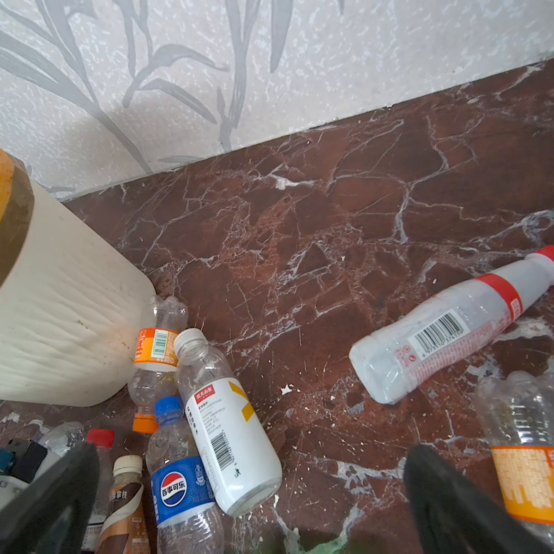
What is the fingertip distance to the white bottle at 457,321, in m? Around 0.242 metres.
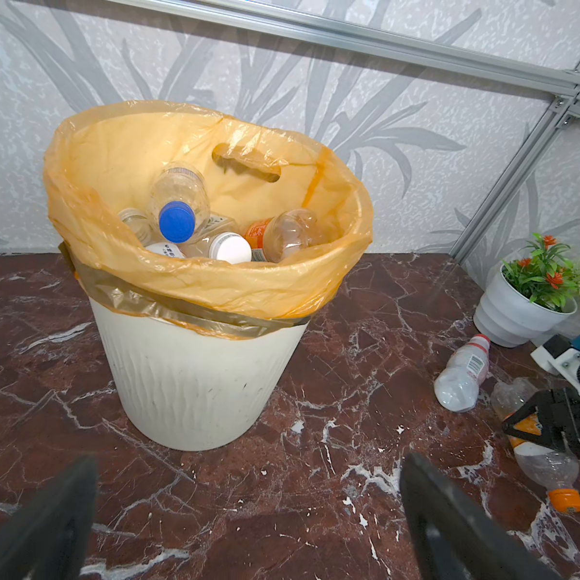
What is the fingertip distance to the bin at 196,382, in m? Around 0.200 metres.
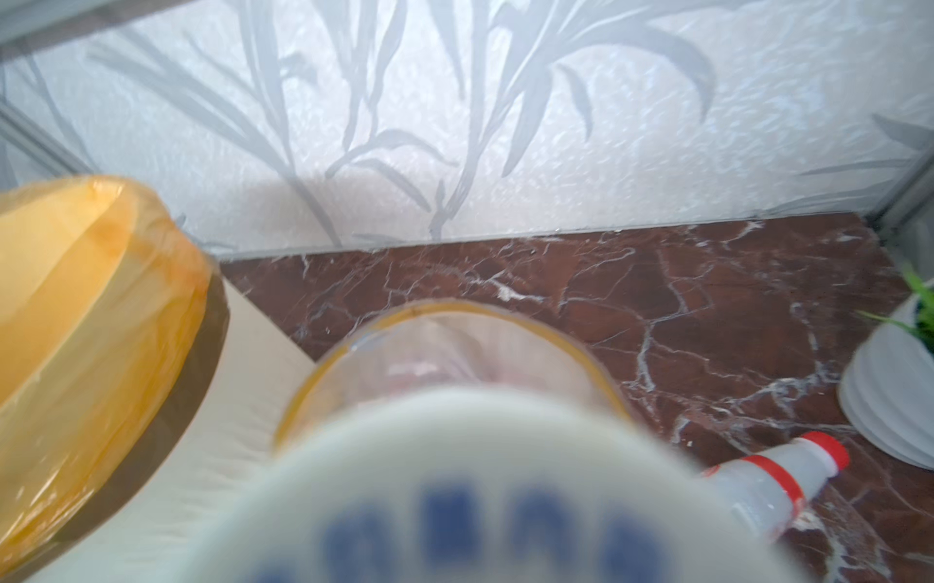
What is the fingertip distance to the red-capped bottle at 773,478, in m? Around 0.311 metres.
